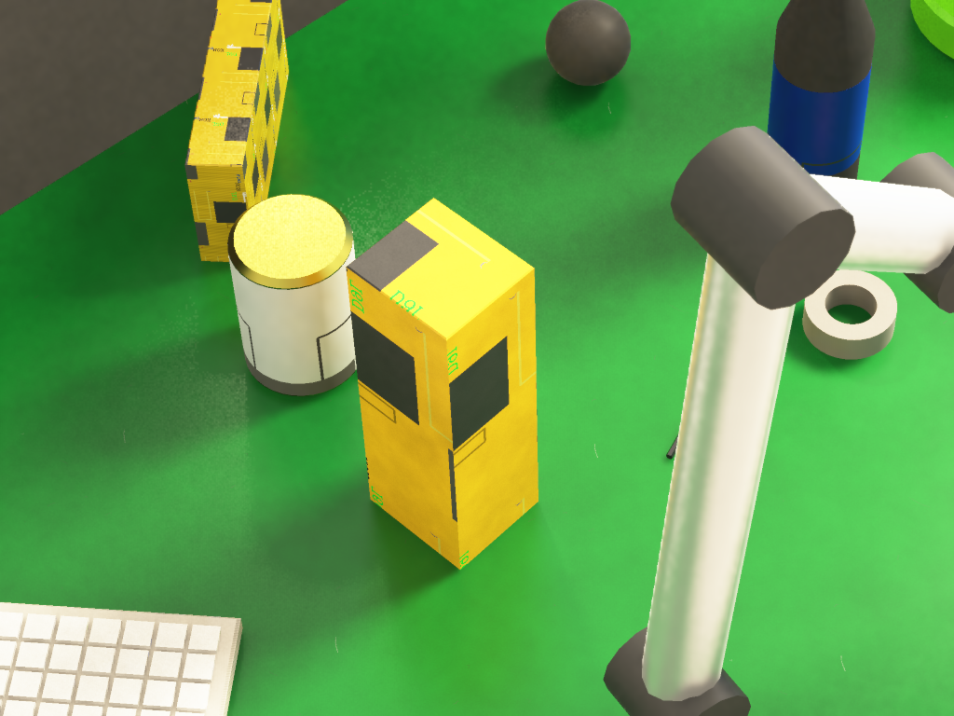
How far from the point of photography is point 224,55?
63.74 inches

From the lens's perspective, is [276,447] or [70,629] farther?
[276,447]

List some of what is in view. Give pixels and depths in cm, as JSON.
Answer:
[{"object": "can", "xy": [293, 293], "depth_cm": 148.0}]

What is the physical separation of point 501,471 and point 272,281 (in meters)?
0.17

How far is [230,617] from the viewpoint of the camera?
4.748ft

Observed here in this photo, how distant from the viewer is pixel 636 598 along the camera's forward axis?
4.795 ft

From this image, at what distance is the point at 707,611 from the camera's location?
121.6 centimetres

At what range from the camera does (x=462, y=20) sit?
176.3 cm

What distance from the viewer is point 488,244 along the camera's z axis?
1352 millimetres

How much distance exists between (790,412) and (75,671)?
45.4 centimetres

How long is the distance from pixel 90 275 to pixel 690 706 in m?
0.55

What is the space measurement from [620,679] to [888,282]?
0.42 m

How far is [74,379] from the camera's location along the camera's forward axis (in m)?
1.57

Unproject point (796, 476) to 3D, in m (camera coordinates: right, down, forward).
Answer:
(0.190, 0.071, 1.512)

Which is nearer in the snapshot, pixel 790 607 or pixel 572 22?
pixel 790 607

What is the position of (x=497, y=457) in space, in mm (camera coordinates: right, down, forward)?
(11, 56, 1431)

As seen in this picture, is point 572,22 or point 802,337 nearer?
point 802,337

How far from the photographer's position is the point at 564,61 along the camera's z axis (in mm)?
1688
